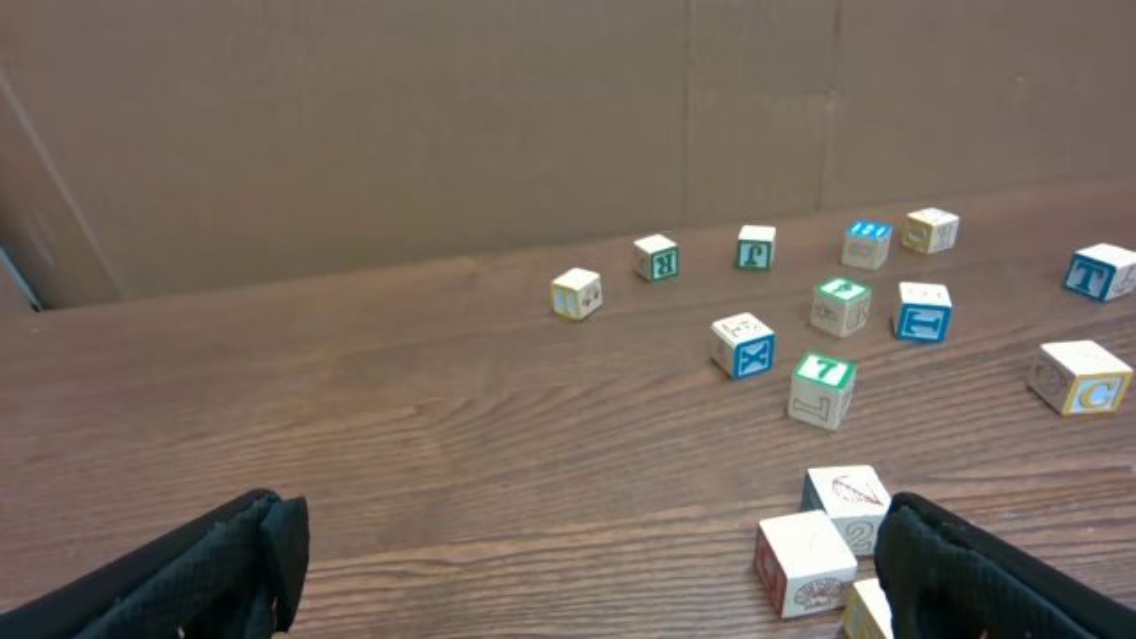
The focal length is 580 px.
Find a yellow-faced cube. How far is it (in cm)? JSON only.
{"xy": [577, 291], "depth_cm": 46.2}
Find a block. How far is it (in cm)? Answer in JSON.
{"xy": [1078, 375], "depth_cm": 31.5}
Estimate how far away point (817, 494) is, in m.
0.265
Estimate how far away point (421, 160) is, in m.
0.586
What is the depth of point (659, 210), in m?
0.621
